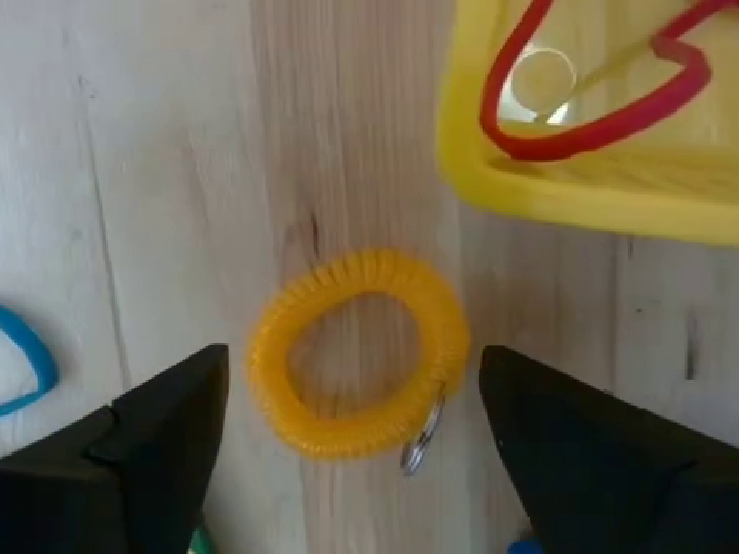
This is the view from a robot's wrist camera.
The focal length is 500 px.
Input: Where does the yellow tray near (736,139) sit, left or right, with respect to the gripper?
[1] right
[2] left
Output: 1
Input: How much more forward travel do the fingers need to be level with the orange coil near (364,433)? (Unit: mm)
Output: 6 mm
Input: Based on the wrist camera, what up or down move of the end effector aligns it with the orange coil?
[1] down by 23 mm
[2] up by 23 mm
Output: 1
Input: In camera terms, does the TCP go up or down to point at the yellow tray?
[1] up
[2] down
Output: 1
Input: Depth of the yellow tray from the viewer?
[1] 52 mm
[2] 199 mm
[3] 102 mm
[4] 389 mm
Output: 3
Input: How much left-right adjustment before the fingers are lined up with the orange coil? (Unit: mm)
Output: right by 3 mm
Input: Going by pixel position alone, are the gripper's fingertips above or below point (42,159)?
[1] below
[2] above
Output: 1
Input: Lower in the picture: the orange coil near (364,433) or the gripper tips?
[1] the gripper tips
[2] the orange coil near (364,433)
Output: 2
